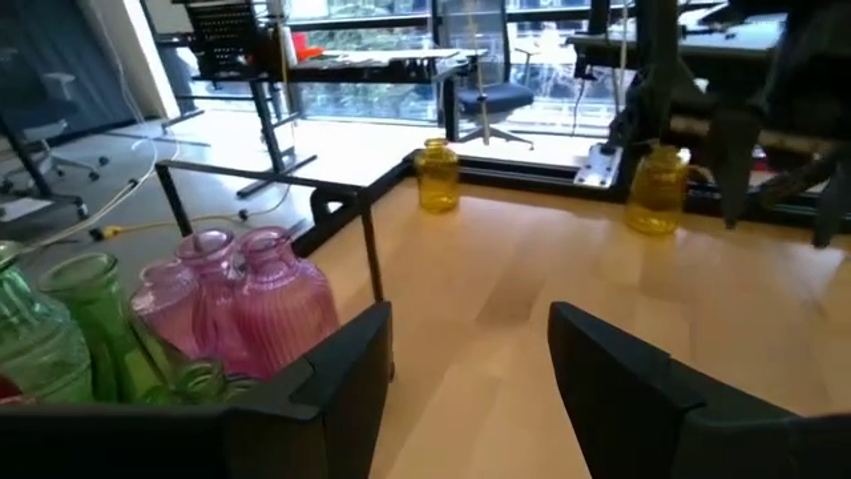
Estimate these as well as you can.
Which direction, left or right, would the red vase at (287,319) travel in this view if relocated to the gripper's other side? Right.
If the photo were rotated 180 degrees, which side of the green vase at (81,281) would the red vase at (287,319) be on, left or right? Left.
